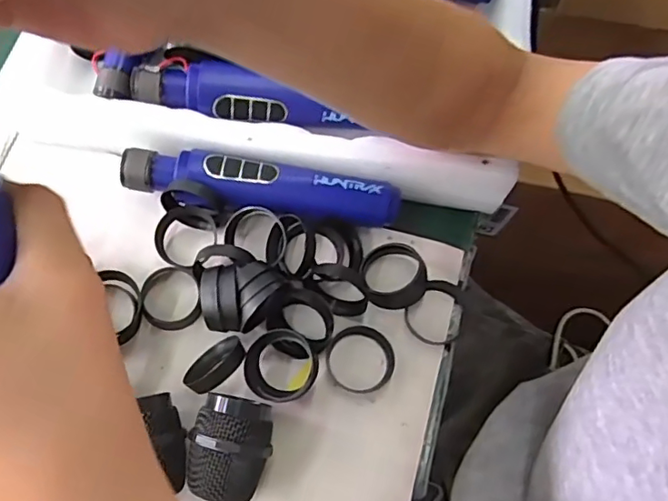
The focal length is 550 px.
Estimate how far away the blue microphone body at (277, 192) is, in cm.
38.7
